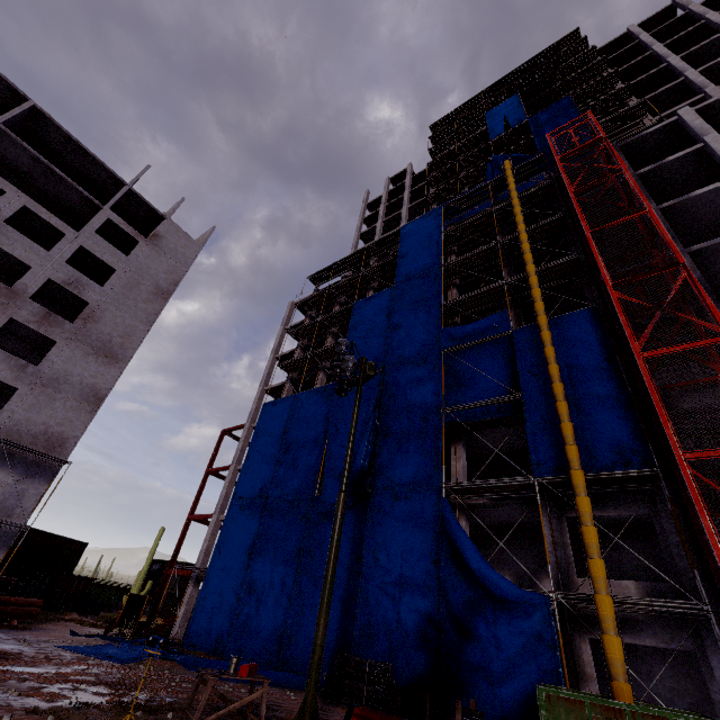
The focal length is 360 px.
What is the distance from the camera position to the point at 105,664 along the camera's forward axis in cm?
1291

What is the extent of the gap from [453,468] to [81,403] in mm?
26343

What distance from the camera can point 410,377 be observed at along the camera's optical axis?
855 inches

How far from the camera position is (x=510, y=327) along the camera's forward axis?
1941 centimetres

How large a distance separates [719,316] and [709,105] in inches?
784

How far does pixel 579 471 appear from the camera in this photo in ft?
43.2

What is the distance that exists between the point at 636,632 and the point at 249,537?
1907 cm

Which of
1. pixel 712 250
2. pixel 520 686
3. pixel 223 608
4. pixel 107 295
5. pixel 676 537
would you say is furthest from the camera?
pixel 107 295

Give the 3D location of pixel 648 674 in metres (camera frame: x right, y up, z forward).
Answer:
(11.10, -12.09, 13.84)

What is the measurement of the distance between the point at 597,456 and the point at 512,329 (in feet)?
25.7

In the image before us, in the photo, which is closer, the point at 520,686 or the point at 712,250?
the point at 520,686

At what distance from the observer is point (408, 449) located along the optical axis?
18875mm

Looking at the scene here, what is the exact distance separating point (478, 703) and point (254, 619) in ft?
38.7

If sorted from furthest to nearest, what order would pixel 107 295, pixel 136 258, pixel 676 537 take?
1. pixel 136 258
2. pixel 107 295
3. pixel 676 537

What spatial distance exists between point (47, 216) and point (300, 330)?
21.1m

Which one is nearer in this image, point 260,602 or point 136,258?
point 260,602

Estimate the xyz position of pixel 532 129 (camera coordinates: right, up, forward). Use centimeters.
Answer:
(1755, 2339, 3659)

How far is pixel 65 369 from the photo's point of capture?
25.9 metres

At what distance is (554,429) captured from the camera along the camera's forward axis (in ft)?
49.8

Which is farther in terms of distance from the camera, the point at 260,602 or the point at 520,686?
the point at 260,602

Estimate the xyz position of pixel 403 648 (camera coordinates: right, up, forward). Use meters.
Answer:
(1.67, -11.15, 13.91)

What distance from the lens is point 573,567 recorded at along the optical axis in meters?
13.8

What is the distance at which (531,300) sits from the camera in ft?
72.8
